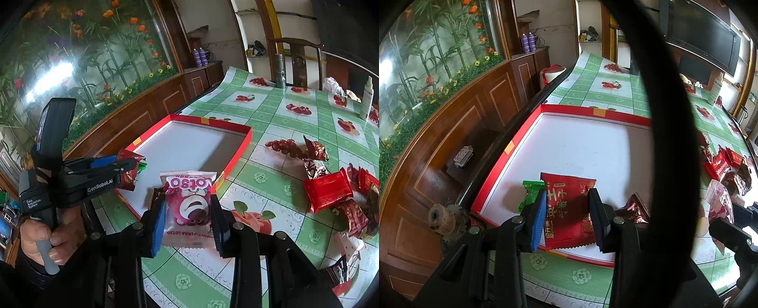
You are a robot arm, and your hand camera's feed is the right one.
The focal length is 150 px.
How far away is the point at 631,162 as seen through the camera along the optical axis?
0.23 meters

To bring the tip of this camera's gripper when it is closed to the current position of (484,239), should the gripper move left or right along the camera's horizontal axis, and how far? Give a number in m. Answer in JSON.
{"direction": "left", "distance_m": 0.047}

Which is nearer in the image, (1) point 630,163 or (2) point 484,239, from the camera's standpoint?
(2) point 484,239

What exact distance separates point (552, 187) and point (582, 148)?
147mm

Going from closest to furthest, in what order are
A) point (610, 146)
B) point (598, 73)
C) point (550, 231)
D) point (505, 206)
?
point (550, 231) < point (505, 206) < point (610, 146) < point (598, 73)

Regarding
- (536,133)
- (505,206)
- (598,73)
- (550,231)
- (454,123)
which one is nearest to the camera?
(550,231)

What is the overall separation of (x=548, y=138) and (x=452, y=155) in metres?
0.79

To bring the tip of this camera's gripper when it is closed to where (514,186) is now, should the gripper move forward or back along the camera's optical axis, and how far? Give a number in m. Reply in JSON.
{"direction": "forward", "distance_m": 0.085}

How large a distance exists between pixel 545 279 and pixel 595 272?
6.2 centimetres

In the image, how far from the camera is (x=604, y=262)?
0.13 metres

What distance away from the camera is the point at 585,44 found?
44.76 inches

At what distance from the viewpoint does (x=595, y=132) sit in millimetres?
276

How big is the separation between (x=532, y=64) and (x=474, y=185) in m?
1.37

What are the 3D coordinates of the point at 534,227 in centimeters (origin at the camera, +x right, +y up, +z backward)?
(-1.9, -4.0, -7.5)

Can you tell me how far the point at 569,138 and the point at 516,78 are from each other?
124.6 cm

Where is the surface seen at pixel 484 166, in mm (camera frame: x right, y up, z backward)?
(-157, -18, -246)

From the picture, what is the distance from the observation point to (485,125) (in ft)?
3.13

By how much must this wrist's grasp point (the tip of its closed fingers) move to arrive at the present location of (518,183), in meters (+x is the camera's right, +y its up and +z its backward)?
(-0.076, -0.008, -0.087)

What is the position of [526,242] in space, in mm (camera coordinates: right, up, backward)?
(-21, -45, -65)

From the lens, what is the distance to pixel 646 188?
0.640 ft

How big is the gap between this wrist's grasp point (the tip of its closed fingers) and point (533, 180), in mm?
104

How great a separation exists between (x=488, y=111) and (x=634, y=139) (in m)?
1.05

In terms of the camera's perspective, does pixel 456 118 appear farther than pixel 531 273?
Yes

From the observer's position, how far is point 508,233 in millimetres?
64

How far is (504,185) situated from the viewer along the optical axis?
8.56 inches

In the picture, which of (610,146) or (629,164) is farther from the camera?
(610,146)

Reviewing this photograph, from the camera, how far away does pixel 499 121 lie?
110.8cm
